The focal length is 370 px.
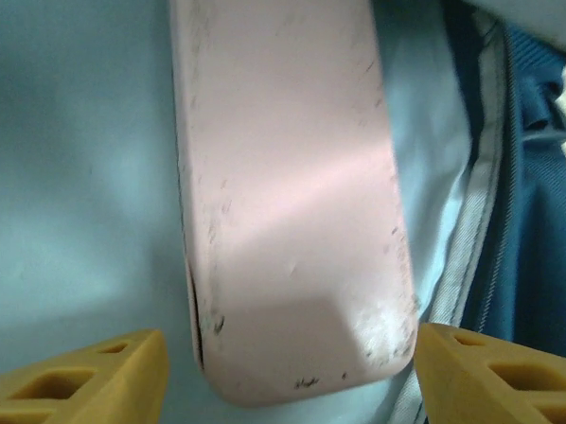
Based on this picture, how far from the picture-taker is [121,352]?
0.257 feet

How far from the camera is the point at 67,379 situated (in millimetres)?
73

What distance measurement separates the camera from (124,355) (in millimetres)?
77

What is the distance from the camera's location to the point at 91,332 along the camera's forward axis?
11.0 centimetres

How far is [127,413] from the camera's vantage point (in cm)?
7.4

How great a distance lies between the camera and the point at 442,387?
3.14 inches

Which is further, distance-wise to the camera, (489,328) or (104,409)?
(489,328)

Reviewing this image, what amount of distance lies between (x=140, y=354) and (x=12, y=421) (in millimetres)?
24

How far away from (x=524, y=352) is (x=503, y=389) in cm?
1.7

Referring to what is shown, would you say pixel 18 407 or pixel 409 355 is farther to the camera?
pixel 409 355

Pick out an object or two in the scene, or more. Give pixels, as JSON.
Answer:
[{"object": "pink pencil case", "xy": [289, 172]}]

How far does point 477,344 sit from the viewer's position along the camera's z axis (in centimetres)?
7.8

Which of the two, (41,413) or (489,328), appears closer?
(41,413)

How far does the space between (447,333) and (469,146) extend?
0.306ft

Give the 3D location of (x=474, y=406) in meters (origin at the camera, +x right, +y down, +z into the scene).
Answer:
(0.035, 0.035, 0.066)

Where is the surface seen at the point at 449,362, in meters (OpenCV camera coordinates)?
(0.034, 0.031, 0.076)

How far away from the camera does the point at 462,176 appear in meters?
0.146
